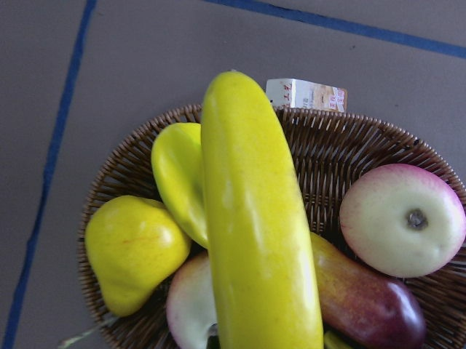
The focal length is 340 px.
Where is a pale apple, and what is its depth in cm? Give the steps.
Pixel: (403, 218)
Edges: (362, 260), (443, 180)
Apparent size = sqrt((443 - 362)^2 + (260 - 180)^2) = 114 px
Real size: about 7.8 cm
Depth = focal length * real size / apparent size = 340 * 7.8 / 114 = 23.3 cm
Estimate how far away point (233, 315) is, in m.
0.115
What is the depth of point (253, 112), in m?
0.137
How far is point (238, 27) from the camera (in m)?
0.309
